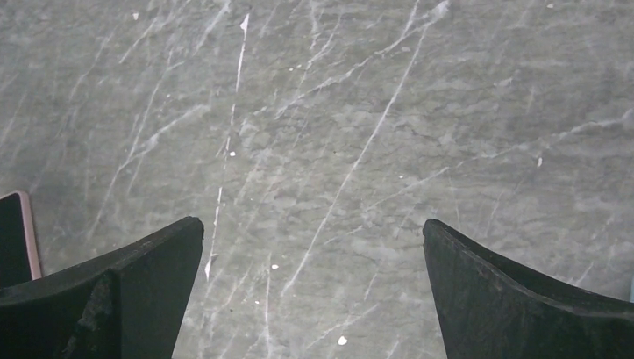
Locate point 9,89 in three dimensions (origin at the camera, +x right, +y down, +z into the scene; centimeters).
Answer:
(-48.4, -14.1, 60.1)

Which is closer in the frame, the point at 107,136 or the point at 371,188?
the point at 371,188

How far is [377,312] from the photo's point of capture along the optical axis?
38.7cm

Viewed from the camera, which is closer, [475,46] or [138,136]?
[475,46]

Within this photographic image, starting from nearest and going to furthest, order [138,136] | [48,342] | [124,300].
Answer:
1. [48,342]
2. [124,300]
3. [138,136]

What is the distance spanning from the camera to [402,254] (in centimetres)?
38.4

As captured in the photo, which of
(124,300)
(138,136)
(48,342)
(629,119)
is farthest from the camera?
(138,136)

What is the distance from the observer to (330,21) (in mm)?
434

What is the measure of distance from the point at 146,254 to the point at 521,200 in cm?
34.5

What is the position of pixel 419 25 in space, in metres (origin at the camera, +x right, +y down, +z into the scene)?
(0.109, -0.164, 0.400)

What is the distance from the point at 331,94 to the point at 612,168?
0.914 ft

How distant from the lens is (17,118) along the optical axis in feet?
1.930

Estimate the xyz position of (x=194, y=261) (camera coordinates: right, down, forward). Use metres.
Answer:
(-0.046, 0.030, 0.143)

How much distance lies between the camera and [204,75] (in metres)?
0.483

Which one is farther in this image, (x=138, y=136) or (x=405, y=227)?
(x=138, y=136)

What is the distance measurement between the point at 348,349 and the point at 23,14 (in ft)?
2.289

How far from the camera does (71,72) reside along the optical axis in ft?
1.837

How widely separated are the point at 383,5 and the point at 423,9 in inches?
1.71

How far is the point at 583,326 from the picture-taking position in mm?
54

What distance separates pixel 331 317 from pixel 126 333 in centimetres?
33.1

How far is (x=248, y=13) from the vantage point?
1.544 ft

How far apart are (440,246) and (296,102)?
33.8 centimetres

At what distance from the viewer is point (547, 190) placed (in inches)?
13.66
